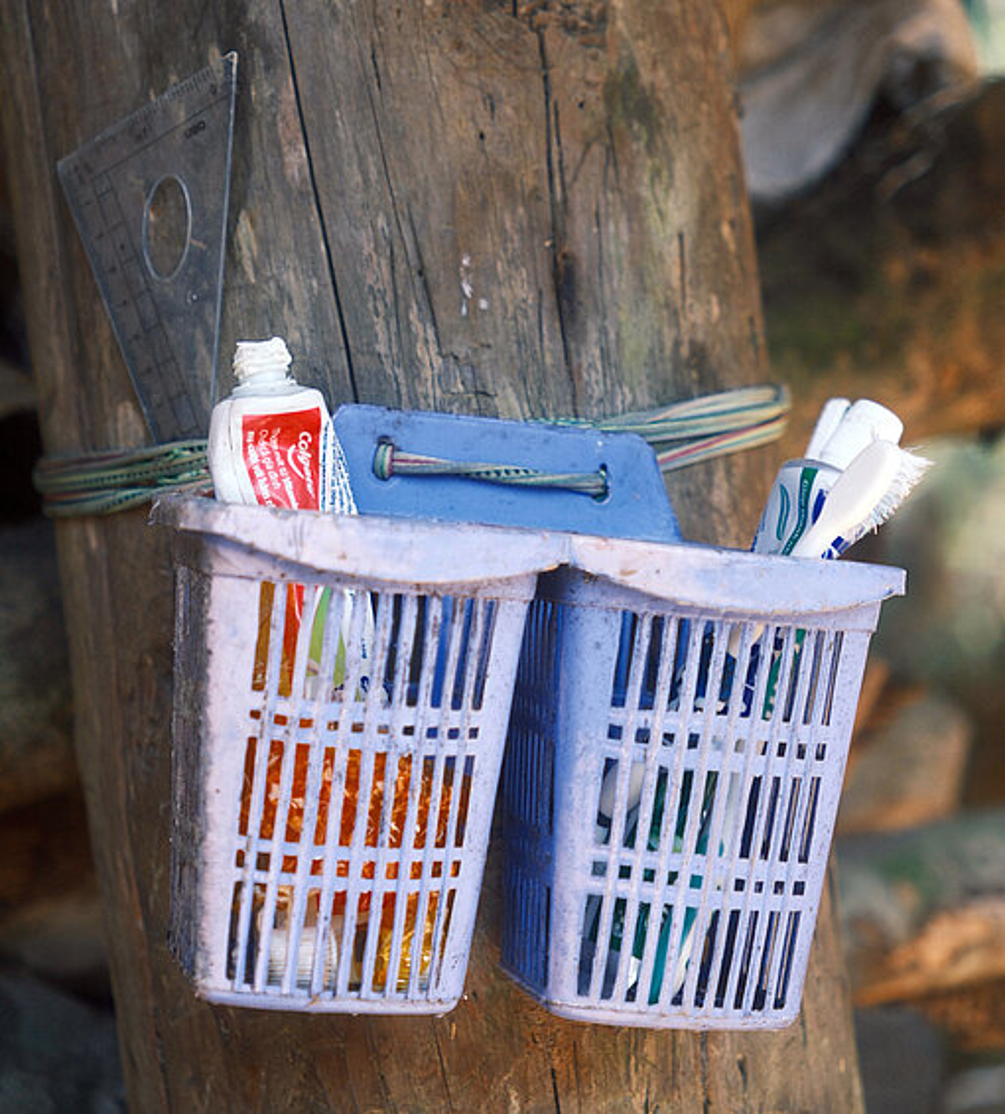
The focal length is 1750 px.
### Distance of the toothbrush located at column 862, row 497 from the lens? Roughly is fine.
559 mm

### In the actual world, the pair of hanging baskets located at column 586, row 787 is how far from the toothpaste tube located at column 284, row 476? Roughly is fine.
137 mm

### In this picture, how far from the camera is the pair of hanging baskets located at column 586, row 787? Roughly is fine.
554 mm

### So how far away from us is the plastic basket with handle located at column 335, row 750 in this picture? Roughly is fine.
523 mm

